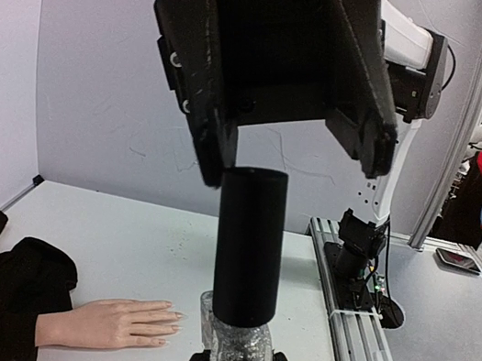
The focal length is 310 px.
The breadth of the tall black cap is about 0.013 metres.
